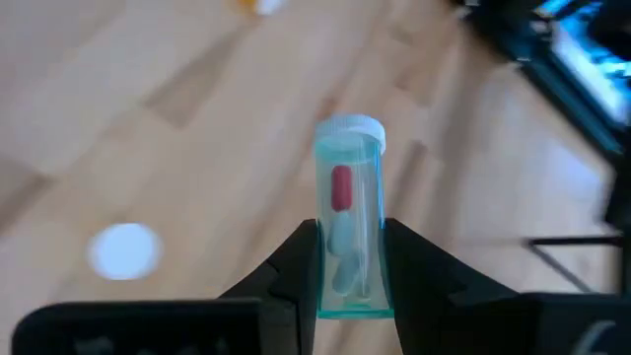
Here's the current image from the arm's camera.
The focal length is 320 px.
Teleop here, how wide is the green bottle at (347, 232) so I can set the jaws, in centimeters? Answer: 2.1 cm
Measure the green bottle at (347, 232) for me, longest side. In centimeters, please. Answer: 6.3 cm
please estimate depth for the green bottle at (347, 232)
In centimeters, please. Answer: 9.7 cm
